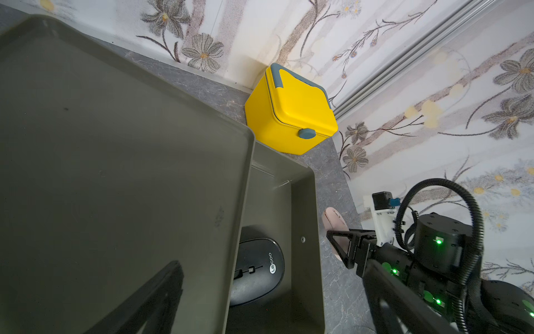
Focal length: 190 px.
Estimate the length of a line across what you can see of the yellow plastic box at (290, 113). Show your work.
True span: about 24.6 cm
Edge pixels: (251, 93), (331, 135)
Span in the image = sqrt((331 - 251)^2 + (135 - 93)^2) = 90 px
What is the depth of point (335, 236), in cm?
40.6
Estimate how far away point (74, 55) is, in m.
0.15
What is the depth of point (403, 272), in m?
0.28
